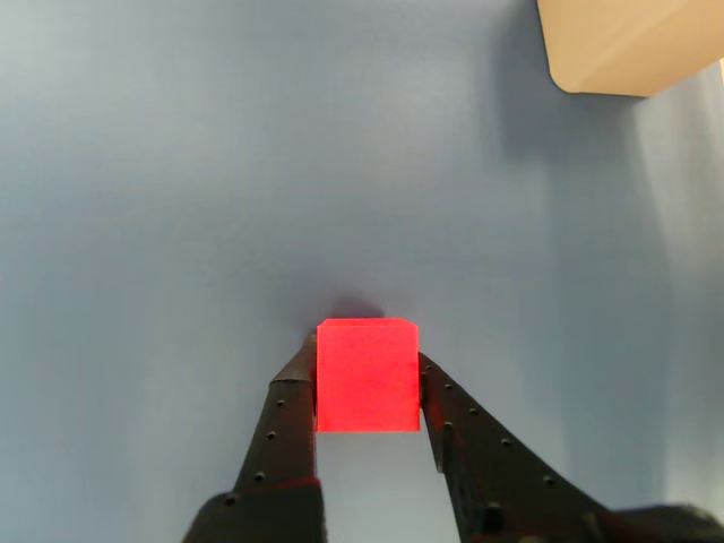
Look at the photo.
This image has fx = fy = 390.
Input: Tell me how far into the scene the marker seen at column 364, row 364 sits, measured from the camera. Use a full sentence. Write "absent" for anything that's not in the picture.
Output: absent
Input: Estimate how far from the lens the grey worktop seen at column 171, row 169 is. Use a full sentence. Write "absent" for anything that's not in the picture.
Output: The distance from the camera to the grey worktop seen at column 171, row 169 is 6.3 in.
